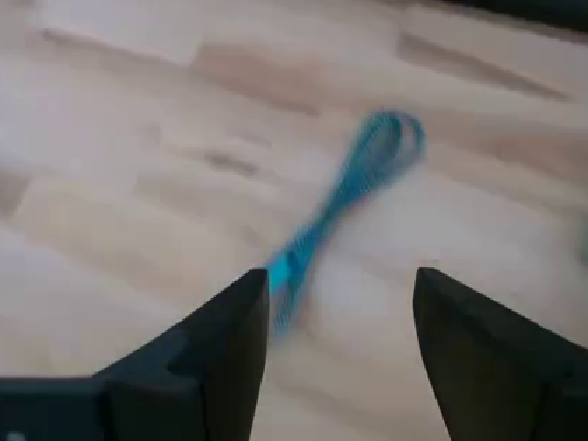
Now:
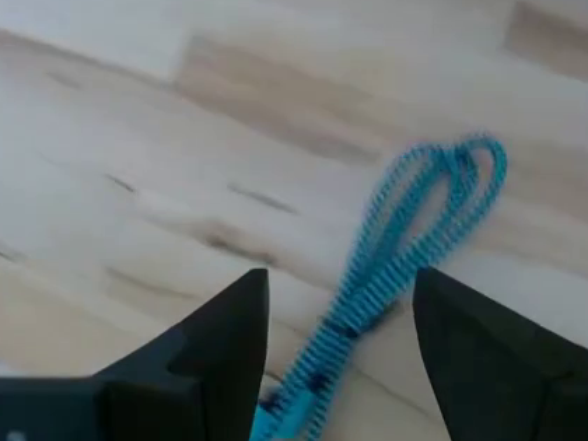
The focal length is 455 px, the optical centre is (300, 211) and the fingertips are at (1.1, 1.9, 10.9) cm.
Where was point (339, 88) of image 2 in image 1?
[299, 75]
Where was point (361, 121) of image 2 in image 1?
[313, 92]
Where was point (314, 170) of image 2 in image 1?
[283, 120]
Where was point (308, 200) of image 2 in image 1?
[280, 138]
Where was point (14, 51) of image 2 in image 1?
[74, 46]
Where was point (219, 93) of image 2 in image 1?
[221, 75]
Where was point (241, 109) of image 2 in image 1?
[236, 86]
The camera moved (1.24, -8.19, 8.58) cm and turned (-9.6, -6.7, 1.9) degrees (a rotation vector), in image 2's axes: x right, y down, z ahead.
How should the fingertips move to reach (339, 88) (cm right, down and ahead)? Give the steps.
In image 1: (299, 75)
Lens distortion: small
Corrected for the turn = (299, 75) rotated by (9.6, 6.7, -1.9) degrees = (348, -15)
Disparity in y = -15 − 88 = -103 px
Pixels from centre = -15 − 211 = -226 px
Depth = (focal length × move down − pixels from centre × move ahead) / disparity = (455 × (-8.19) − (-226) × 8.58) / (-103) = (-3726.45 − (-1939.08)) / (-103) = -1787.37 / (-103) = 17.4 cm
Right of the camera = (x − centre x) × depth / focal length = (339 − 300) × 17.4 / 455 = 1.5 cm
Down from the camera = (y − centre y) × depth / focal length = (88 − 211) × 17.4 / 455 = -4.7 cm
From the fingertips = (right, down, depth) − fingertips = (1.5, -4.7, 17.4) − (1.1, 1.9, 10.9) = (0.4, -6.6, 6.5) cm
If I closed now, would that point be between the fingertips? no
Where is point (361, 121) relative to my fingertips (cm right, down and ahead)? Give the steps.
In image 1: (313, 92)
Lens distortion: small
Corrected for the turn = (313, 92) rotated by (9.6, 6.7, -1.9) degrees = (364, 3)
Disparity in y = 3 − 121 = -118 px
Pixels from centre = 3 − 211 = -208 px
Depth = (focal length × move down − pixels from centre × move ahead) / disparity = (455 × (-8.19) − (-208) × 8.58) / (-118) = (-3726.45 − (-1784.64)) / (-118) = -1941.81 / (-118) = 16.5 cm
Right of the camera = (x − centre x) × depth / focal length = (361 − 300) × 16.5 / 455 = 2.2 cm
Down from the camera = (y − centre y) × depth / focal length = (121 − 211) × 16.5 / 455 = -3.3 cm
From the fingertips = (right, down, depth) − fingertips = (2.2, -3.3, 16.5) − (1.1, 1.9, 10.9) = (1.1, -5.2, 5.6) cm
If I closed now, would that point be between the fingertips? no
